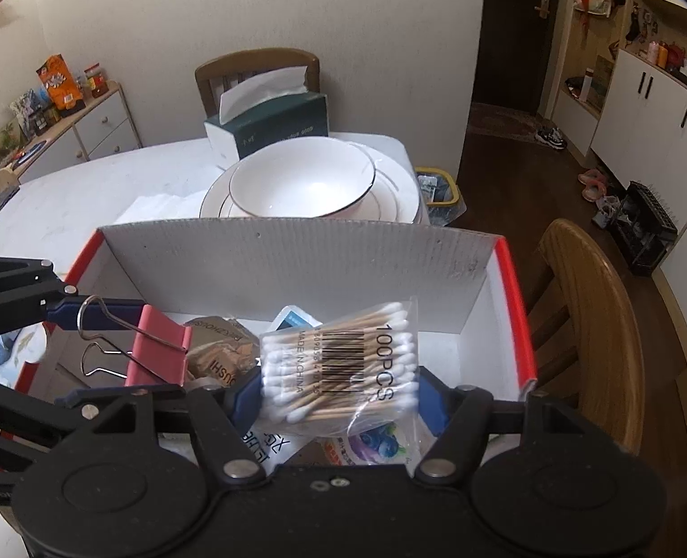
Which one's further back, the box near (295, 266) or the pink binder clip near (158, 351)? The box.
Let me know the depth of the wooden chair near (586, 320). 269 mm.
The surface at (221, 268): less than 100 mm from camera? Yes or no? No.
